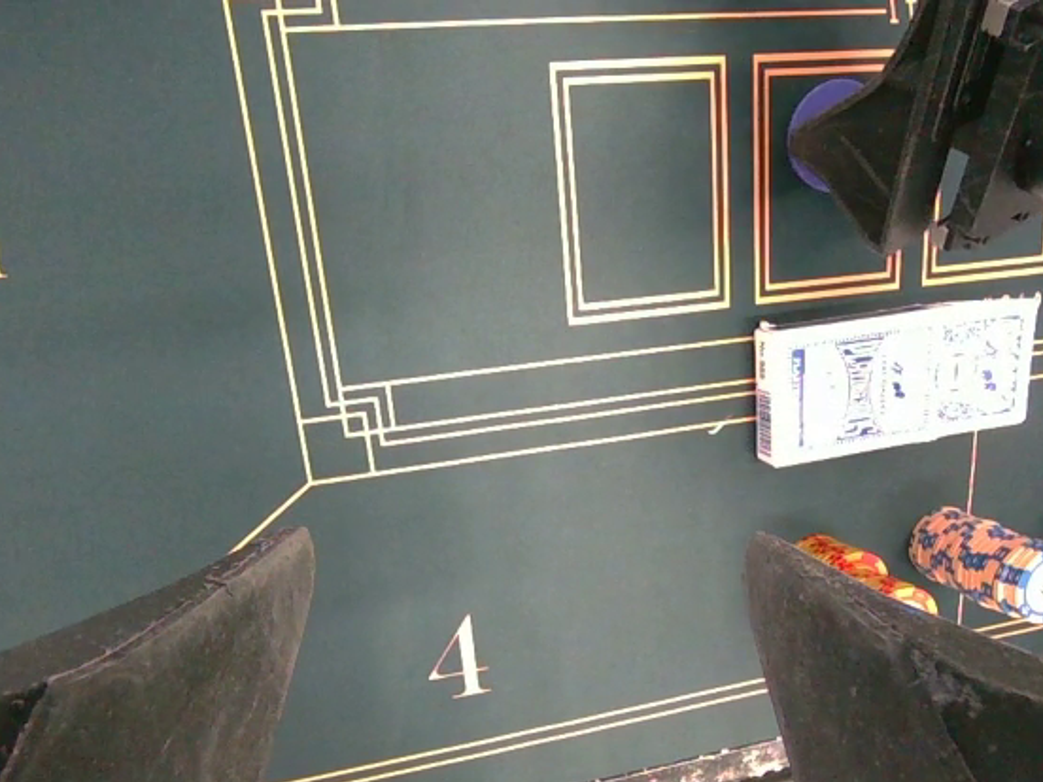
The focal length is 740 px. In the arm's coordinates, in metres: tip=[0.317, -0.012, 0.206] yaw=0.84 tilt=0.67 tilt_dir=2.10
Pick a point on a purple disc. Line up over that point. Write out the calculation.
Purple disc: at (807, 112)
Going straight down, the gripper lands at: (428, 400)
Error right in the image ≈ 0.169 m
Error up in the image ≈ 0.127 m
Image right, in the arm's axes = (cos(yaw), sin(yaw)) = (cos(0.84), sin(0.84)) = (0.667, 0.745)
Image up, in the arm's axes = (-sin(yaw), cos(yaw)) = (-0.745, 0.667)
Move = error right × image right + error up × image up = 0.169 × (0.667, 0.745) + 0.127 × (-0.745, 0.667) = (0.018, 0.211) m
New position = tip + move = (0.317, -0.012) + (0.018, 0.211) = (0.335, 0.199) m
Length of the move = √(0.018² + 0.211²) = 0.212 m
Already lined up (within 0.02 m)? 0.212 ≥ 0.02, so no
